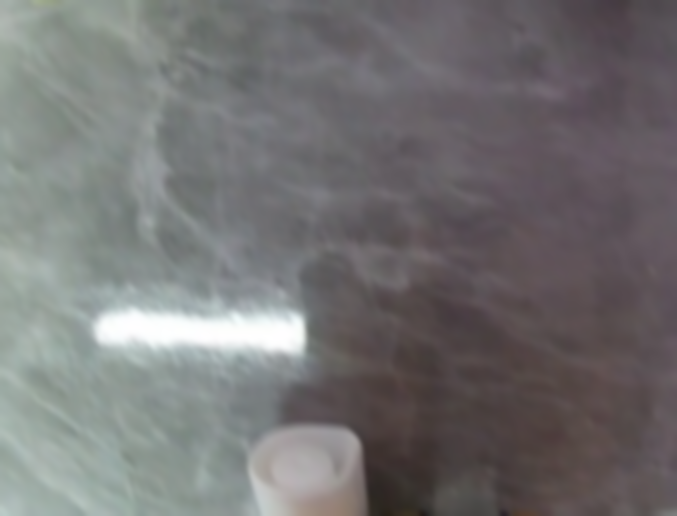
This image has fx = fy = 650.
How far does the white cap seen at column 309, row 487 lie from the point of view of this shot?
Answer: 0.085 m.
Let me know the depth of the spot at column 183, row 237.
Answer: 0.085 m.
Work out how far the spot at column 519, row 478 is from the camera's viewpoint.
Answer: 0.093 m.
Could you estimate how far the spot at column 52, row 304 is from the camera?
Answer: 0.096 m.
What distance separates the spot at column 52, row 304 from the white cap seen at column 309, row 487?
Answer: 0.049 m.
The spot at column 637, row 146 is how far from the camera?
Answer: 0.069 m.
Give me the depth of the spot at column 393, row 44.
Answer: 0.070 m.
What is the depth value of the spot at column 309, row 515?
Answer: 0.085 m.
